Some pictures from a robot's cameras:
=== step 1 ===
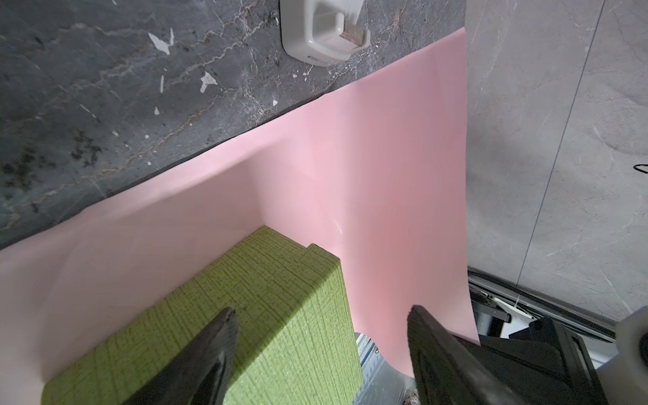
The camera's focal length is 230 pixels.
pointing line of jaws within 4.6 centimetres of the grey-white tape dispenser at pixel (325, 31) No.
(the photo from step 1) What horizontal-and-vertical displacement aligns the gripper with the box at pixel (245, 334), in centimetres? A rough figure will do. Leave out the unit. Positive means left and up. +3, -1
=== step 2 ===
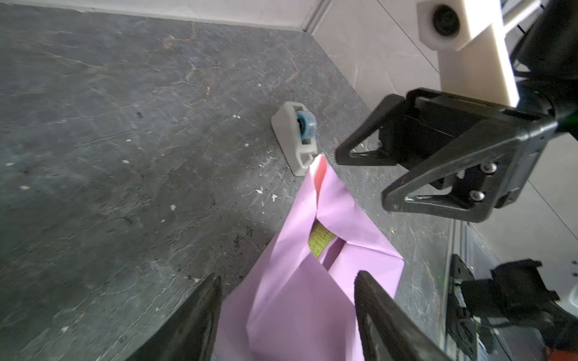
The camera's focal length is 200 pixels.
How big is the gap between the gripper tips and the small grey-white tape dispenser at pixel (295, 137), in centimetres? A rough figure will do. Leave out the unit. 26
